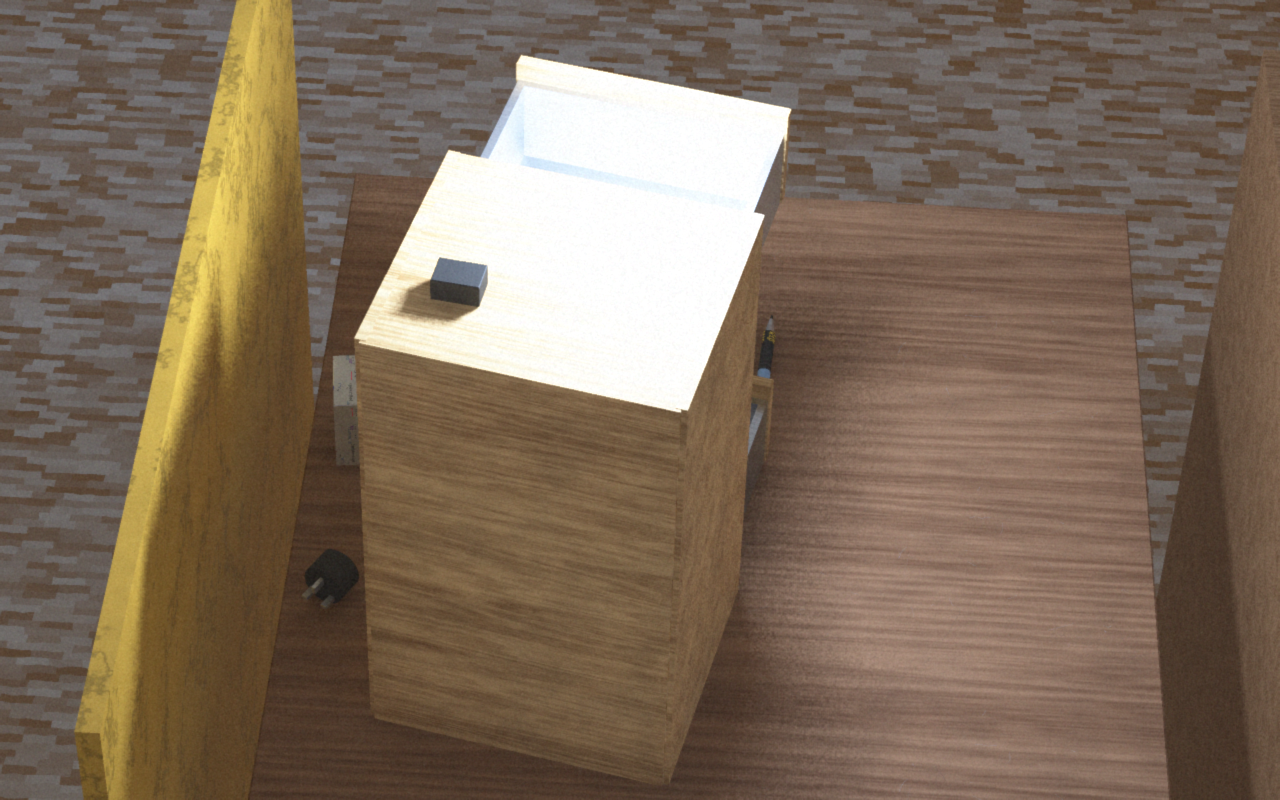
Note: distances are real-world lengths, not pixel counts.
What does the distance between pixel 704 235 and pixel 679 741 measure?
496 millimetres

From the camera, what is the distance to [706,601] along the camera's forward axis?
3149 mm

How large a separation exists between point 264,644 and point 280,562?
0.431 ft

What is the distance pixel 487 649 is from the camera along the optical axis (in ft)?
10.155

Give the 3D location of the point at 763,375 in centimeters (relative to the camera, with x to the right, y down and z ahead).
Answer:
(12.7, -2.5, 353.3)

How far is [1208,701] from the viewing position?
372.4cm

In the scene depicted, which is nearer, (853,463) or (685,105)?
(685,105)

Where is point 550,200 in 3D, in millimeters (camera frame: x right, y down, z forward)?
(-78, -174, 3007)

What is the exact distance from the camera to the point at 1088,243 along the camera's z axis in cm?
371.3

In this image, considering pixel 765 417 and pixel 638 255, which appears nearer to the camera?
pixel 638 255

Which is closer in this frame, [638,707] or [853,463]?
[638,707]

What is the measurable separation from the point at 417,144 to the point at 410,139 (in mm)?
16

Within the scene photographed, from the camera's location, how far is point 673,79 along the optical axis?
5.328 metres

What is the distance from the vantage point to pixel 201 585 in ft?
10.479

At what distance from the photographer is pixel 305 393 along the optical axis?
12.921 feet

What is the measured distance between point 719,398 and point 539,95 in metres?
0.379

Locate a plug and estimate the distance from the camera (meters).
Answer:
(330, 577), 3.281 meters

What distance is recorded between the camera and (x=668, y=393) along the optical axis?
111.71 inches
